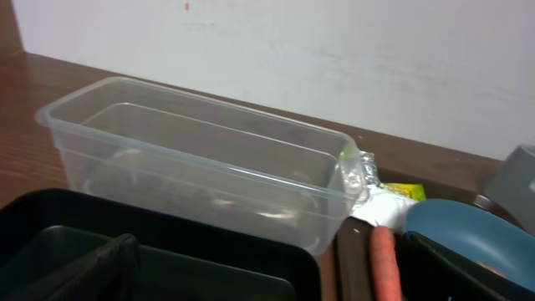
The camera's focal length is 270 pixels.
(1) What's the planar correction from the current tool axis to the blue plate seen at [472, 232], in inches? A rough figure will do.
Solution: right 10 in and down 7 in
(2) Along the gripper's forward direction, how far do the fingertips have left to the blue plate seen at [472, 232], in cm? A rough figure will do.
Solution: roughly 20 cm
